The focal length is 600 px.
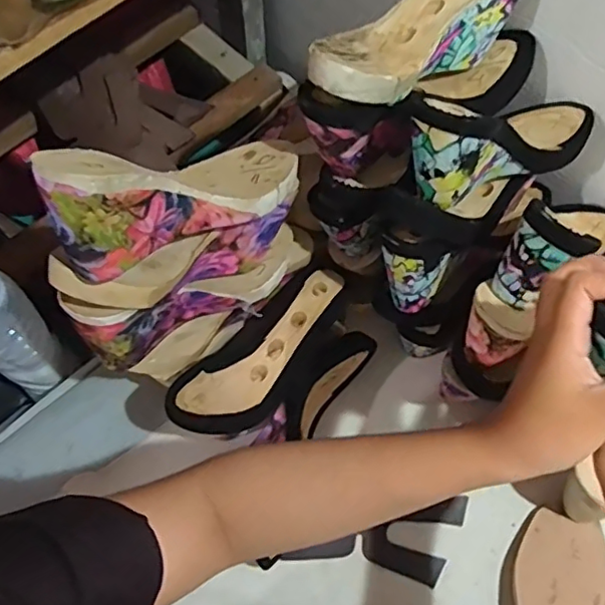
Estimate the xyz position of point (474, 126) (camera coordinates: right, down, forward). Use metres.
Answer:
(0.123, -0.126, 0.432)

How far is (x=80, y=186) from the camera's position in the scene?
365 millimetres

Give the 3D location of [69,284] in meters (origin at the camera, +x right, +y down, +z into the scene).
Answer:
(-0.170, -0.013, 0.440)

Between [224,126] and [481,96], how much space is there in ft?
1.215

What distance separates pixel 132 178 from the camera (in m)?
0.388

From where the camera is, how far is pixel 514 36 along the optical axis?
1.874 ft

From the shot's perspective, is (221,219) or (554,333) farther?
(221,219)

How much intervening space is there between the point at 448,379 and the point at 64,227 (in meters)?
0.394

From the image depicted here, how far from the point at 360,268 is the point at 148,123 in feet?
1.053

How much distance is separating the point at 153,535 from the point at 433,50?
0.428m

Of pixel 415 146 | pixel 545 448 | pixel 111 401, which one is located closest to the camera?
pixel 545 448

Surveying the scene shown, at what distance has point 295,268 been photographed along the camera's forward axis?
0.630 meters

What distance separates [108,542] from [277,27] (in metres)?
0.725

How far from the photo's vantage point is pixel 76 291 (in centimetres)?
44.4

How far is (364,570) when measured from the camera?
0.592m

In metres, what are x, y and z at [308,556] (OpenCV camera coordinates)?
(0.006, 0.259, 0.597)

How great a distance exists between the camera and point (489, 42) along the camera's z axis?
0.550 meters

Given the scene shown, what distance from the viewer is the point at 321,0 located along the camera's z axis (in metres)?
0.746

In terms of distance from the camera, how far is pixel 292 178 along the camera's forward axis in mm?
534

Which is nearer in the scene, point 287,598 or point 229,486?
point 229,486

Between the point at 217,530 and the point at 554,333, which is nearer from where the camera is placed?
the point at 554,333

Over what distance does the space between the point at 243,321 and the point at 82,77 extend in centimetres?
37.3

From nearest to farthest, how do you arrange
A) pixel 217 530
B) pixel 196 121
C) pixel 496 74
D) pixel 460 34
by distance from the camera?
pixel 217 530
pixel 460 34
pixel 496 74
pixel 196 121
